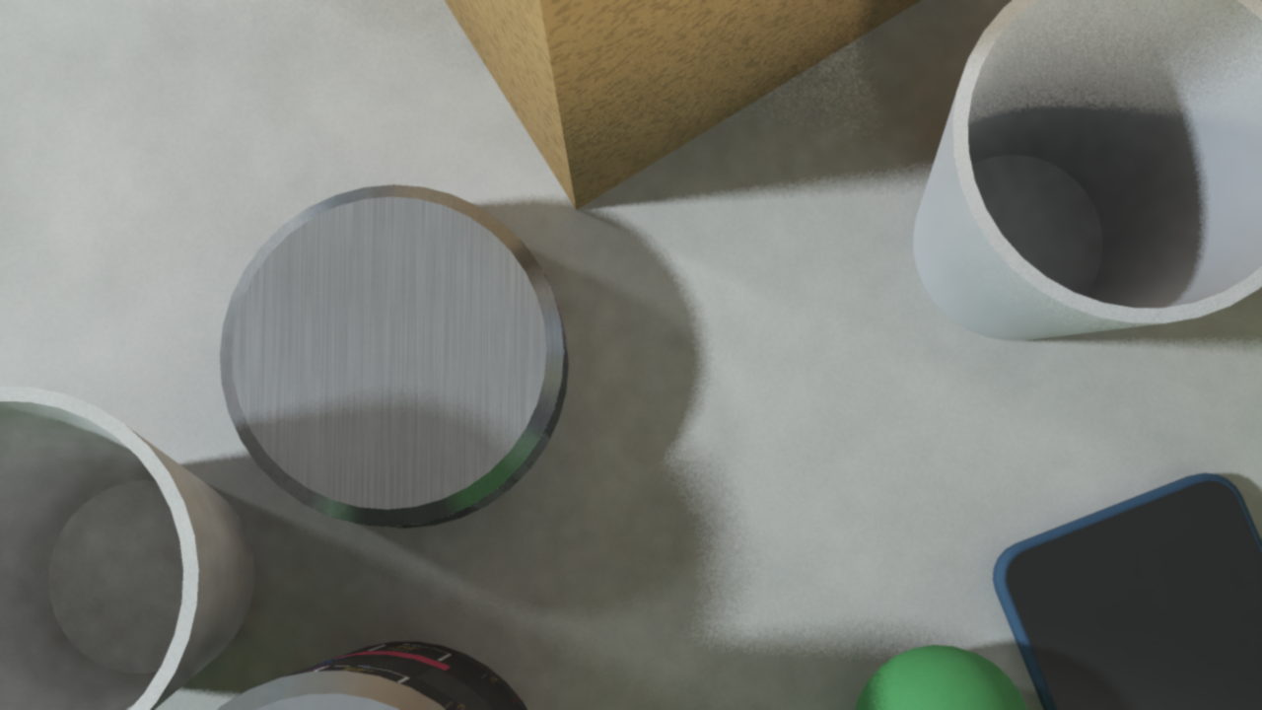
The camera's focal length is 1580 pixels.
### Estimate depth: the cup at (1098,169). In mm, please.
The cup at (1098,169) sits about 410 millimeters away.

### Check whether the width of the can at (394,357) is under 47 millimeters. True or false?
False

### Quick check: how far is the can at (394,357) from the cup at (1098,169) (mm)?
Approximately 186 millimeters.

